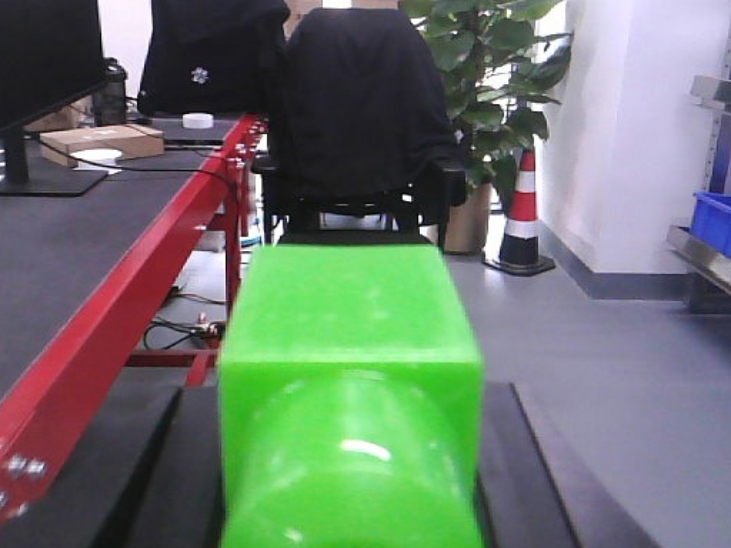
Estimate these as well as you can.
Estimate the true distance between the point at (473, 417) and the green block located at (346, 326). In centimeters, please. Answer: About 2 cm apart.
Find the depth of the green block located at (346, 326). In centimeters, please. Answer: Estimated at 9 cm.
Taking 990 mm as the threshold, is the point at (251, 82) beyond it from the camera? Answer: yes
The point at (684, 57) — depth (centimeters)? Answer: The point at (684, 57) sits about 257 cm away.
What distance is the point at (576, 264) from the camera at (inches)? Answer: About 120 in from the camera.
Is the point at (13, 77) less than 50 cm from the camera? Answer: no
